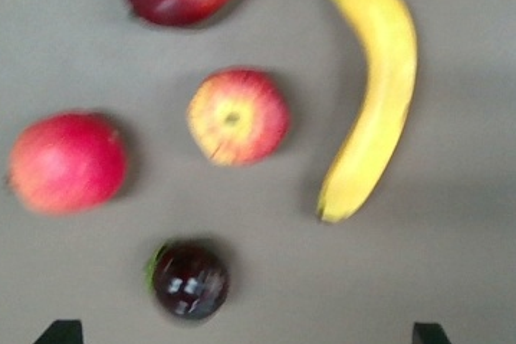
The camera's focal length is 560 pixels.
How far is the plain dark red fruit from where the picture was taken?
It's about 16.1 inches away.

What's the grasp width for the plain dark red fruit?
I'd put it at 2.3 inches.

